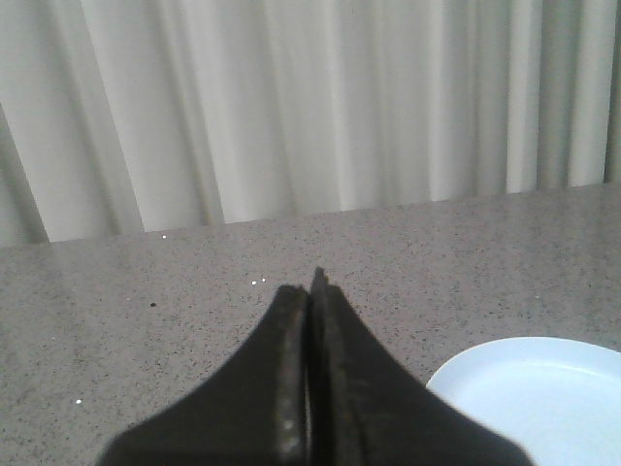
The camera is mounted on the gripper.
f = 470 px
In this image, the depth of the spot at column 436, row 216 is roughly 25 inches.
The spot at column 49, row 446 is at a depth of 15 inches.
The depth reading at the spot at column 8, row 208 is 29 inches.
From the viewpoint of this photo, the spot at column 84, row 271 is 25 inches away.
